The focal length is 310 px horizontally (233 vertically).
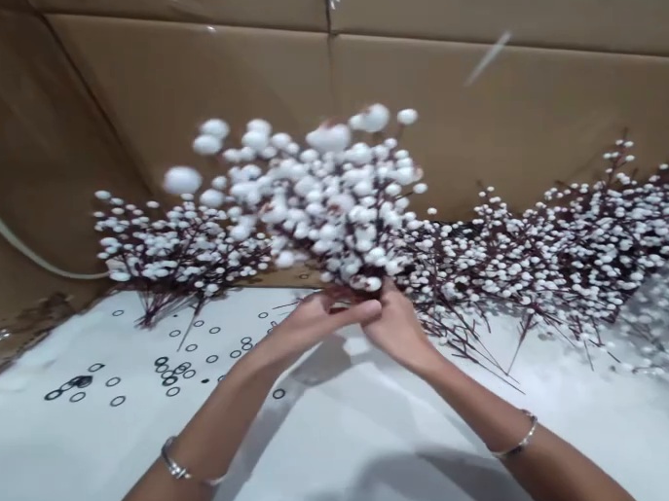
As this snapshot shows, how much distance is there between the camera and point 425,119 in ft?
1.82

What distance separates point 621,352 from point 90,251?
2.677 feet

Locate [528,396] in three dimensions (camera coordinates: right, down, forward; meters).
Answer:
(0.240, 0.241, 0.332)

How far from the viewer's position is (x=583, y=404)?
31.5cm

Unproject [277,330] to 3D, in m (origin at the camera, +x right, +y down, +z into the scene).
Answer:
(-0.048, 0.099, 0.299)

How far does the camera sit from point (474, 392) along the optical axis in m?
0.25

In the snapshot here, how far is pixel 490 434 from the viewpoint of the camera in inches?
9.30

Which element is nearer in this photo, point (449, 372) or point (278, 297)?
point (449, 372)

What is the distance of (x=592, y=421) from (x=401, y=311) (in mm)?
295

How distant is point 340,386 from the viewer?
385 mm

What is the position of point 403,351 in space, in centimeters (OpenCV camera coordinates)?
(6.5, 12.2, 26.9)

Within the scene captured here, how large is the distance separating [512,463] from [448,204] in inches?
20.45

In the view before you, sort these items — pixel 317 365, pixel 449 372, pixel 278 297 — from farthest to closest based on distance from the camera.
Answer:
pixel 278 297 → pixel 317 365 → pixel 449 372

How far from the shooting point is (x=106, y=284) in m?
0.60

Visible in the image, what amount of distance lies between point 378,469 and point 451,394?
0.14 metres

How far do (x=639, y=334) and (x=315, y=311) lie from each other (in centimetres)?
47.1

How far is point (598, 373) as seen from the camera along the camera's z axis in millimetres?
347

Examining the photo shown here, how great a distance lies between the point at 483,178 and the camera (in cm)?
56.9

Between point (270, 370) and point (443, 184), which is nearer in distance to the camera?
point (270, 370)

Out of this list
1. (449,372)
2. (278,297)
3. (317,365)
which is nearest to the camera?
(449,372)

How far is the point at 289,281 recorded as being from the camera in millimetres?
577

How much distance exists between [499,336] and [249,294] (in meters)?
0.42
